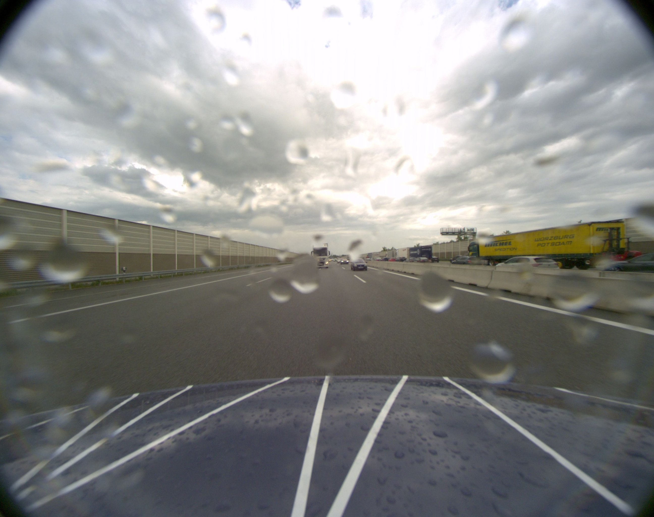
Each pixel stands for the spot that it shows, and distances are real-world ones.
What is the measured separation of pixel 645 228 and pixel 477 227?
27.9m

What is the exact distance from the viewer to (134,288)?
15595mm

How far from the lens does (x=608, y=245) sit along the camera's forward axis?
703 inches

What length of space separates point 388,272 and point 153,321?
19027 mm

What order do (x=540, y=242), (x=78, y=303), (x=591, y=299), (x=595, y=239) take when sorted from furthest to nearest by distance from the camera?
(x=540, y=242) → (x=595, y=239) → (x=78, y=303) → (x=591, y=299)

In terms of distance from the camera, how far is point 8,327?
647 cm

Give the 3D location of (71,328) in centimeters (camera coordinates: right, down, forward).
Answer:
(-694, 182, 621)

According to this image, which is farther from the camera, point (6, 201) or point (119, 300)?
point (6, 201)

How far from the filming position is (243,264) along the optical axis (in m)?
50.9

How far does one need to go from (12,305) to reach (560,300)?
21280mm

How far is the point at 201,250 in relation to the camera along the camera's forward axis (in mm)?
34473

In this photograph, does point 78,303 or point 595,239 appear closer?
point 78,303

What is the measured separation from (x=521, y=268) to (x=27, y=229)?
101ft

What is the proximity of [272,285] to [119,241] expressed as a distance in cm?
1693

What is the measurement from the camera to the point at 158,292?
42.2 ft

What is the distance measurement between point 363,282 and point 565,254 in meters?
19.7

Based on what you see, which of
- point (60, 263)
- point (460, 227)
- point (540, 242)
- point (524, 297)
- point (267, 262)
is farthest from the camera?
point (267, 262)

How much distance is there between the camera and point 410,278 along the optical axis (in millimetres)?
16630

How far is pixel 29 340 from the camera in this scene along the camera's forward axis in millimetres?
5306

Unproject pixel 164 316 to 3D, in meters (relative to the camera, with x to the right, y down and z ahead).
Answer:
(-5.12, 1.73, 7.16)

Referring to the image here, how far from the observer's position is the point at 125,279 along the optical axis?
1967cm

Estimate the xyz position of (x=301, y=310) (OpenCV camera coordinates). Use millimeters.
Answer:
(-866, 1588, 7462)

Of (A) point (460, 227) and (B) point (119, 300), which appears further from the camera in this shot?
(A) point (460, 227)
